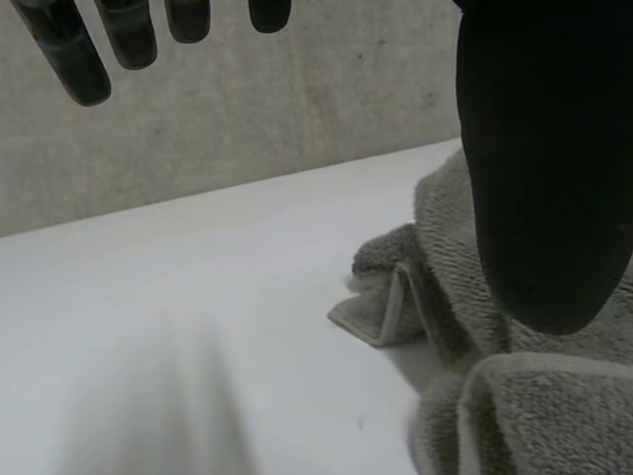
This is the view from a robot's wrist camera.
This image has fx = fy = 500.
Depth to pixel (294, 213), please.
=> It's 0.626 m away.
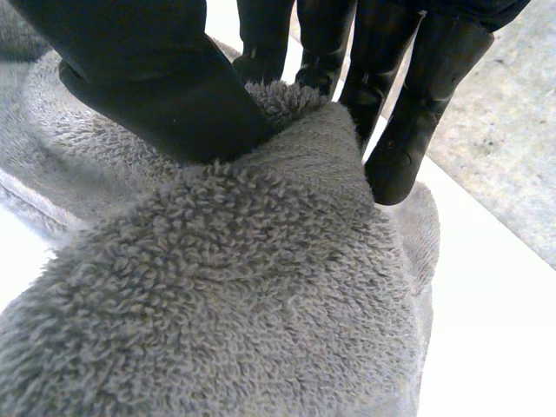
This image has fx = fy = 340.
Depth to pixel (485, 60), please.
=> It's 0.504 m away.
